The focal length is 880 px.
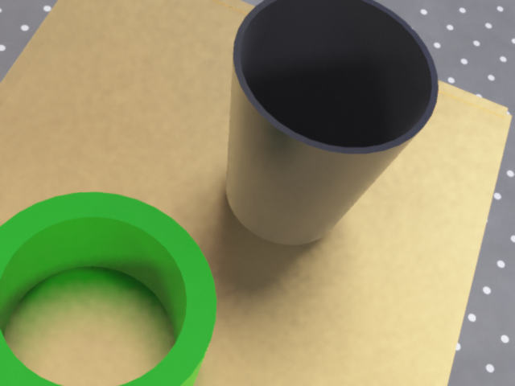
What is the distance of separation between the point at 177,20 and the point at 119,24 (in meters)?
0.033

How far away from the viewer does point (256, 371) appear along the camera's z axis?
15.98 inches

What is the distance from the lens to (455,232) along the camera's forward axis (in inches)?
18.36

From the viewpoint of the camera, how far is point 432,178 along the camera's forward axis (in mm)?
482

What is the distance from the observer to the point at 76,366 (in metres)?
0.391

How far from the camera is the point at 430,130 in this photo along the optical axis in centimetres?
49.9

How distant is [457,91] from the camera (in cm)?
51.7

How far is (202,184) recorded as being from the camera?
0.452 metres

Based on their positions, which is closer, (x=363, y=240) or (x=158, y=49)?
(x=363, y=240)

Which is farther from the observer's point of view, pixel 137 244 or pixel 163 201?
pixel 163 201

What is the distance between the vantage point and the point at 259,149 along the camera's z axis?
373 millimetres

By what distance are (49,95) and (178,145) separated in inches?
2.86

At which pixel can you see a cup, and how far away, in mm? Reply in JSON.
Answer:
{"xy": [324, 98], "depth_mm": 442}

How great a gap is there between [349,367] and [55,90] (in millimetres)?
209

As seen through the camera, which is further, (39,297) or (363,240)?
(363,240)

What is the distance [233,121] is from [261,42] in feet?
0.134

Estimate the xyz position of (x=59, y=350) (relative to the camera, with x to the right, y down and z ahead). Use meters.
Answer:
(-0.089, 0.070, 0.394)

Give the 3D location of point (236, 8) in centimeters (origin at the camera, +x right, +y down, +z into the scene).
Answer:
(-1.2, -10.9, 51.9)
